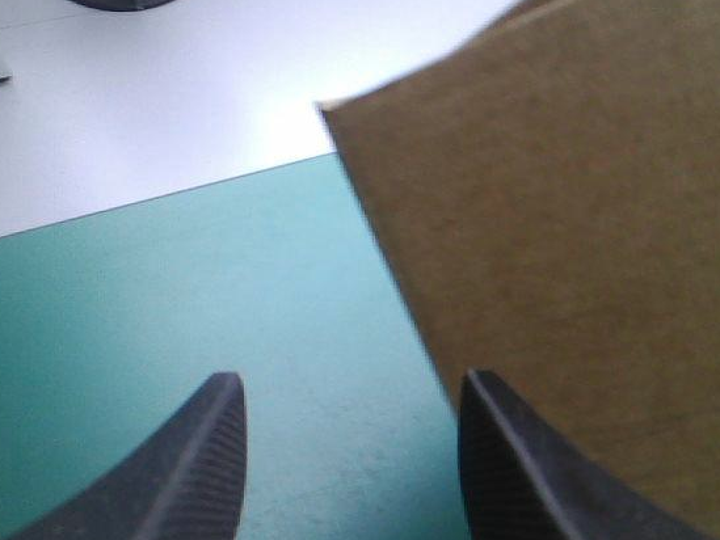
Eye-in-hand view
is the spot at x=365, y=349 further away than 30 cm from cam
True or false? True
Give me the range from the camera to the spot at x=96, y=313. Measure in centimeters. 52.4 cm
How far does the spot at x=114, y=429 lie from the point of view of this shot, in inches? 18.5 in
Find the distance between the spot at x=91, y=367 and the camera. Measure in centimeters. 49.6 cm
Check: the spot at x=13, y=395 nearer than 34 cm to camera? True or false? False
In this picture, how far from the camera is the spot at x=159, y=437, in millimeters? 92 mm
